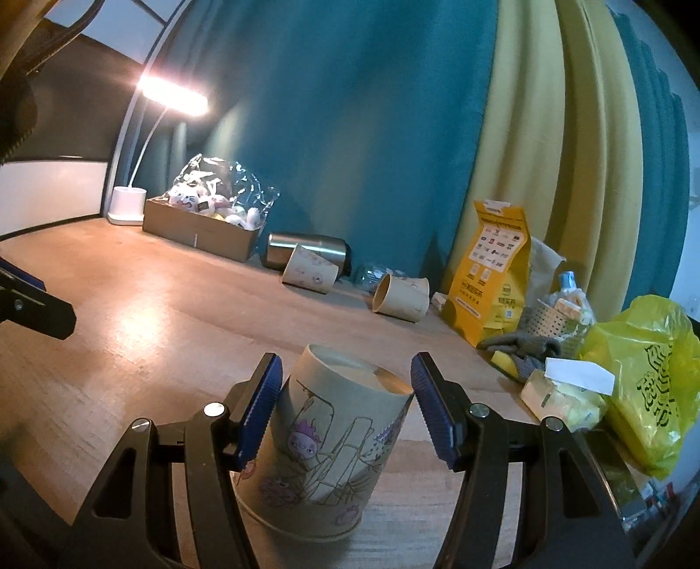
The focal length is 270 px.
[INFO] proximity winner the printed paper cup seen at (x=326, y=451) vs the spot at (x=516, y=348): The printed paper cup seen at (x=326, y=451).
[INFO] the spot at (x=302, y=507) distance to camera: 8.0cm.
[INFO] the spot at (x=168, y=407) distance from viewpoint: 14.2cm.
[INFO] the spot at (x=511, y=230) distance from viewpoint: 41.6cm.
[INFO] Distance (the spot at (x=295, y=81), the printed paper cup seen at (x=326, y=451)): 64.7cm.
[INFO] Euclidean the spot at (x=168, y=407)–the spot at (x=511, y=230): 53.4cm.
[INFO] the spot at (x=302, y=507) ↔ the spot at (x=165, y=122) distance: 69.9cm.
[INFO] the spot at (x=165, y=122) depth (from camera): 42.4cm.
